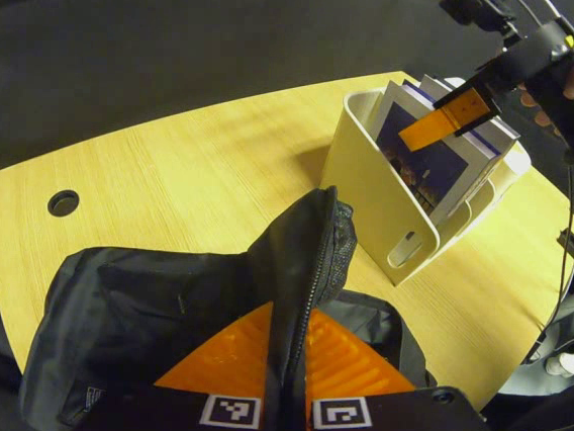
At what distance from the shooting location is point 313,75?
2.360 ft

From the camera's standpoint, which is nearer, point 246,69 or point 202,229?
point 202,229

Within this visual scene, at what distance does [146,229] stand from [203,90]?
1.115 feet

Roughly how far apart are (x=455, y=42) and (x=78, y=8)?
3.646ft

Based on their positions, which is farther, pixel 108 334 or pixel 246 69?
pixel 246 69

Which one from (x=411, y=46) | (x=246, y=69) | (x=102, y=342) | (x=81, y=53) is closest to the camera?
(x=102, y=342)

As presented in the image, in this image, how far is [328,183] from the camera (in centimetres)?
52.1

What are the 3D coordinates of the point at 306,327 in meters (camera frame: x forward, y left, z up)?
(0.113, -0.007, -0.047)

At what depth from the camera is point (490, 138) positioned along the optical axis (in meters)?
0.343

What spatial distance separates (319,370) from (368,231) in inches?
15.67

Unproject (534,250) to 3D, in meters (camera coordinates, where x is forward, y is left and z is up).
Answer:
(0.546, -0.531, -0.100)

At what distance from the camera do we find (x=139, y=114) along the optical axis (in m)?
0.553

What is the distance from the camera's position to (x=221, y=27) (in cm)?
46.2

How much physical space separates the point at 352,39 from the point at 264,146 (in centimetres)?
38.4

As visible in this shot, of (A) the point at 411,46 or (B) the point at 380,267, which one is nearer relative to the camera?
(B) the point at 380,267

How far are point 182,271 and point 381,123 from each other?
1.086 feet

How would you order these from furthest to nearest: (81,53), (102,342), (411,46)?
(411,46) → (81,53) → (102,342)

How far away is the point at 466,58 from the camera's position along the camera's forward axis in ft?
3.246

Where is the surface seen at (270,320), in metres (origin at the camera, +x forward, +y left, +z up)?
(0.124, 0.006, -0.048)

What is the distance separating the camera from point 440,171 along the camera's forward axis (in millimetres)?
346

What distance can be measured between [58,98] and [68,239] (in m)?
0.266

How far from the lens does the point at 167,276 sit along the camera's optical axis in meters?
0.348

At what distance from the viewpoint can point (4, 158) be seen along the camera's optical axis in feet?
1.416
